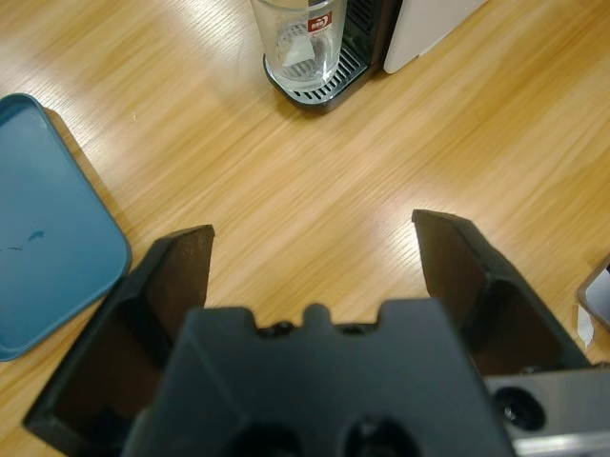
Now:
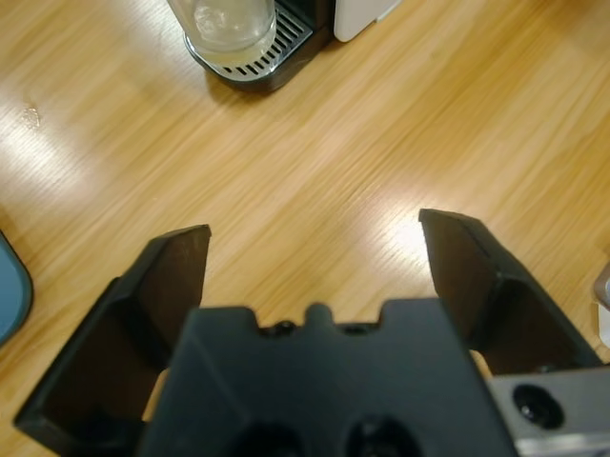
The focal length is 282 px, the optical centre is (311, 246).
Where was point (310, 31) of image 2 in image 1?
[365, 66]
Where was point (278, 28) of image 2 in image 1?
[340, 62]
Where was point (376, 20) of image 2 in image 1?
[418, 56]
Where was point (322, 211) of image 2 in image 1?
[361, 212]
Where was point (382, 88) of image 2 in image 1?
[418, 114]
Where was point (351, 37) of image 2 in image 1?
[396, 70]
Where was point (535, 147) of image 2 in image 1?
[540, 173]
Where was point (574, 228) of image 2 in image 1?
[565, 242]
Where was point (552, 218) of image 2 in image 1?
[548, 233]
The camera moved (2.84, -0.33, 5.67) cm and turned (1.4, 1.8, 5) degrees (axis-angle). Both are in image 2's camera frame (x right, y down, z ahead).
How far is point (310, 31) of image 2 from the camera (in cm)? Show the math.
In image 1: (365, 66)
Lens distortion: small
Without the rotation = (365, 66) rotated by (-1.4, -1.8, -5) degrees = (340, 73)
Disparity in y = 73 - 31 = 42 px
Pixels from centre = 73 - 246 = -173 px
Depth = (focal length * move down - pixels from centre * move ahead) / disparity = (282 * (-0.33) - (-173) * 5.67) / 42 = (-93.06 - (-980.91)) / 42 = 887.85 / 42 = 21.1 cm
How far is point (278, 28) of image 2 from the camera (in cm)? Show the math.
In image 1: (340, 62)
Lens distortion: small
Without the rotation = (340, 62) rotated by (-1.4, -1.8, -5) degrees = (315, 71)
Disparity in y = 71 - 28 = 43 px
Pixels from centre = 71 - 246 = -175 px
Depth = (focal length * move down - pixels from centre * move ahead) / disparity = (282 * (-0.33) - (-175) * 5.67) / 43 = (-93.06 - (-992.25)) / 43 = 899.19 / 43 = 20.9 cm
